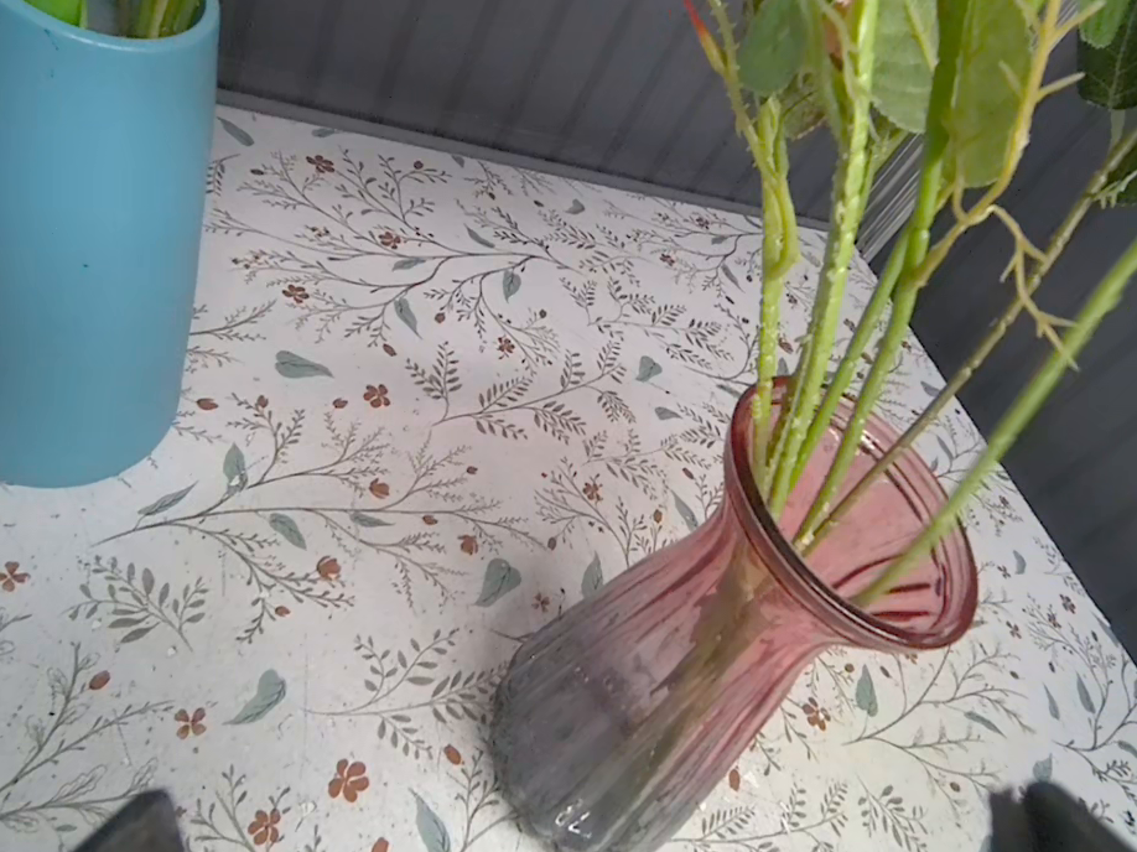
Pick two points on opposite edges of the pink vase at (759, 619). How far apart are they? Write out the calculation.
Physical size ≈ 21.3 cm
Edges: (556, 848), (910, 451)
Apparent size = √((910 − 556)² + (848 − 451)²) = 532 px
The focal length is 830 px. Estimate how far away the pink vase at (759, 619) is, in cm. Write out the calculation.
Distance = focal length × physical size / apparent size = 830 × 21.3 / 532 = 33.2 cm
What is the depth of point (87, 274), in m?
0.292
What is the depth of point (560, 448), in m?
0.535
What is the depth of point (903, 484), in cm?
31.0
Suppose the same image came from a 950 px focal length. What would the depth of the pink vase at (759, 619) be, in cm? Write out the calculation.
Distance = focal length × physical size / apparent size = 950 × 21.3 / 532 = 38.0 cm
